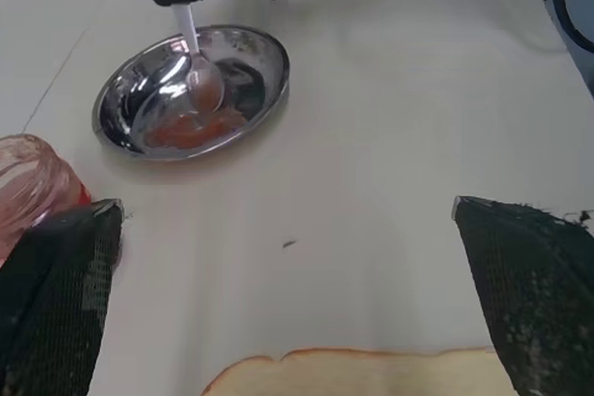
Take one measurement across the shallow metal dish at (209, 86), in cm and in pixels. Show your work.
True size ≈ 13.6 cm
Edges: (95, 131), (286, 57)
Apparent size = √((286 − 95)² + (131 − 57)²) = 205 px
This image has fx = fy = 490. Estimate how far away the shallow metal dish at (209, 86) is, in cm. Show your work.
Distance = focal length × true size ÷ apparent size = 490 × 13.6 ÷ 205 = 32.5 cm
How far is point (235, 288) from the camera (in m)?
0.243
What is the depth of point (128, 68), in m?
0.355
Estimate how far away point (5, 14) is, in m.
0.559
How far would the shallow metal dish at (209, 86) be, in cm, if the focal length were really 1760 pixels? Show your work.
Distance = focal length × true size ÷ apparent size = 1760 × 13.6 ÷ 205 = 116.8 cm
